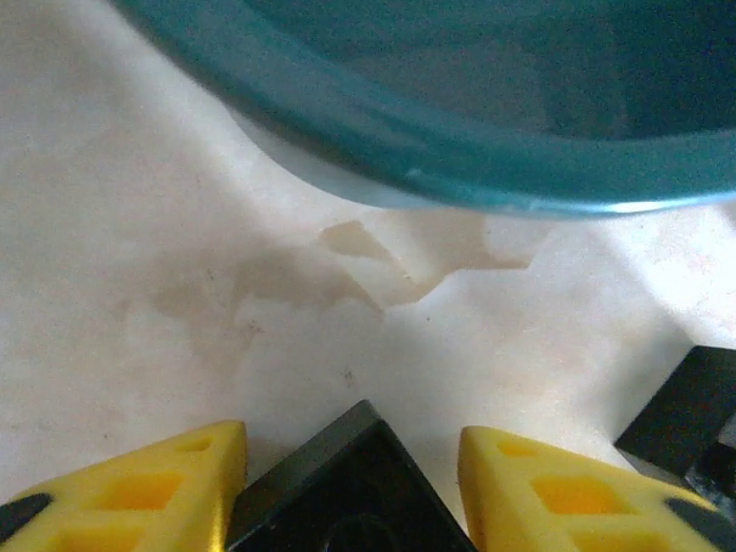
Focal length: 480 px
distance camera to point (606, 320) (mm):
111
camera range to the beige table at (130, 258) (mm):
93
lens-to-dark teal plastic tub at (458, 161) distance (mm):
36
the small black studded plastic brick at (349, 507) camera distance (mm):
75
